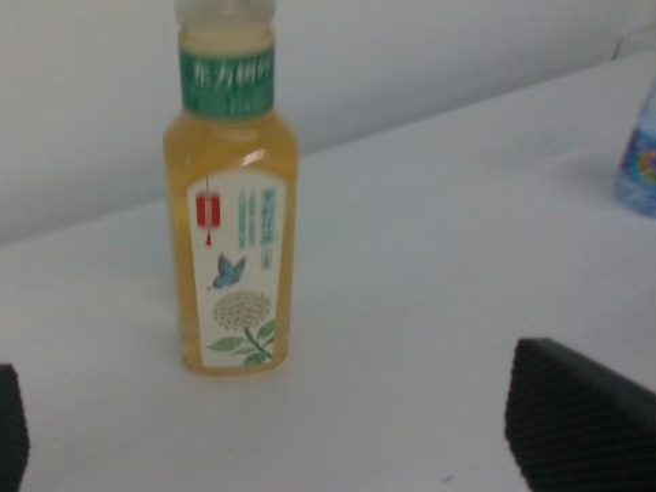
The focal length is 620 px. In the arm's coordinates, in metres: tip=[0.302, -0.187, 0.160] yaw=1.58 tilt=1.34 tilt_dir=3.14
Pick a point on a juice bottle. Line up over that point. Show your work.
Juice bottle: at (227, 204)
Going straight down, the gripper lands: below the image
Error right in the image ≈ -0.007 m
Error up in the image ≈ 0.153 m
Image right, in the arm's axes = (cos(yaw), sin(yaw)) = (cos(1.58), sin(1.58)) = (-0.009, 1.000)
Image up, in the arm's axes = (-sin(yaw), cos(yaw)) = (-1.000, -0.009)
Move = error right × image right + error up × image up = -0.007 × (-0.009, 1.000) + 0.153 × (-1.000, -0.009) = (-0.153, -0.008) m
Goal = tip + move = (0.302, -0.187) + (-0.153, -0.008) = (0.149, -0.195) m
Length of the move = √((-0.153)² + (-0.008)²) = 0.153 m
Already lined up (within 0.02 m)? 0.153 ≥ 0.02, so no
